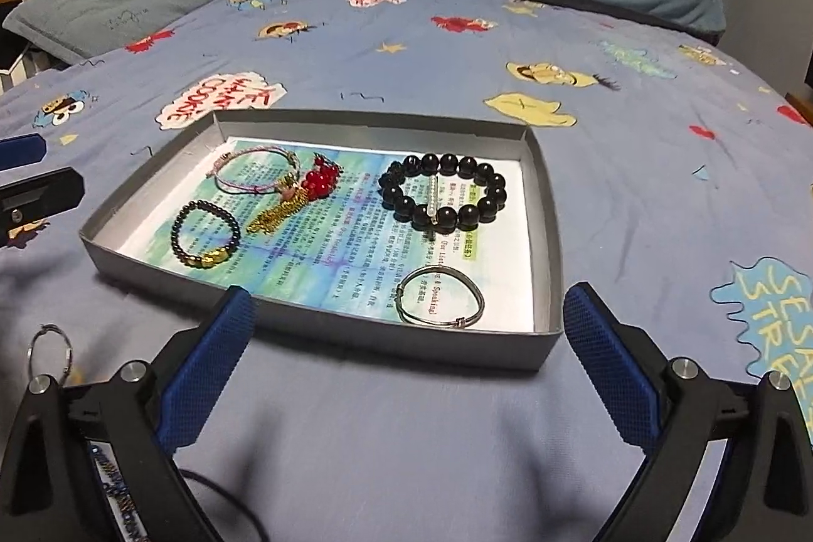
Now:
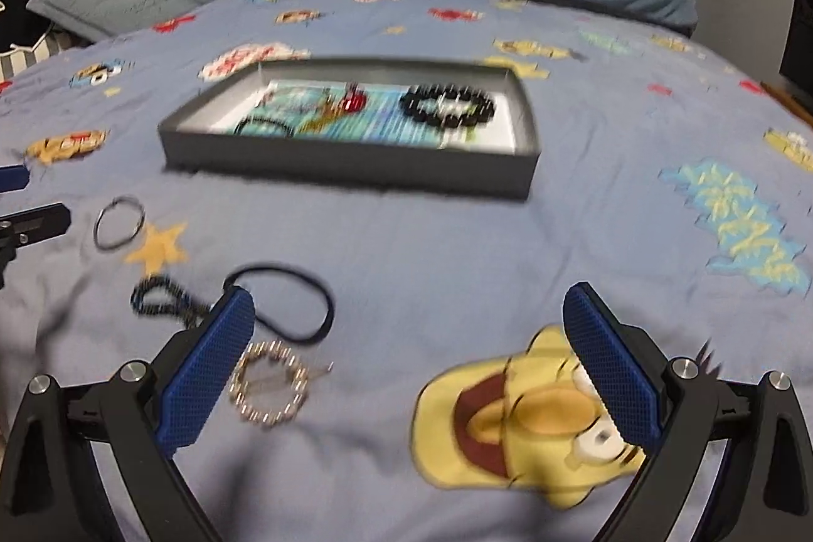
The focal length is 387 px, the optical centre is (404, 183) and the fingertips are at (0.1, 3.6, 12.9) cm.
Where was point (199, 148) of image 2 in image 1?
[126, 269]
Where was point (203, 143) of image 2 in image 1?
[129, 266]
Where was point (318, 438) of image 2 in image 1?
out of view
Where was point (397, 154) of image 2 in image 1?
[366, 328]
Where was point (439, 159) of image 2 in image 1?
[423, 337]
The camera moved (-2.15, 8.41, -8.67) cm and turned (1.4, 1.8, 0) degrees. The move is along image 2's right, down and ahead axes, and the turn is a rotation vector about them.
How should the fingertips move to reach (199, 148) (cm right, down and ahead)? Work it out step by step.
In image 1: (126, 269)
Lens distortion: too large to triangulate
Depth by eye ≈ 26.8 cm
Right of the camera ≈ -15.8 cm
Down from the camera ≈ -2.7 cm
Offset = (right, down, depth) − fingertips = (-15.8, -2.7, 26.8) − (0.1, 3.6, 12.9) = (-15.9, -6.3, 13.9) cm
If I closed now, would that point be between the fingertips? no
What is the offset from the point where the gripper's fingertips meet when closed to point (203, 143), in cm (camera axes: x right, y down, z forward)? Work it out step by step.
In image 1: (129, 266)
Lens distortion: too large to triangulate
Depth by eye ≈ 26.5 cm
Right of the camera ≈ -15.3 cm
Down from the camera ≈ -3.0 cm
Offset = (right, down, depth) − fingertips = (-15.3, -3.0, 26.5) − (0.1, 3.6, 12.9) = (-15.4, -6.6, 13.6) cm
If I closed now, would that point be between the fingertips? no
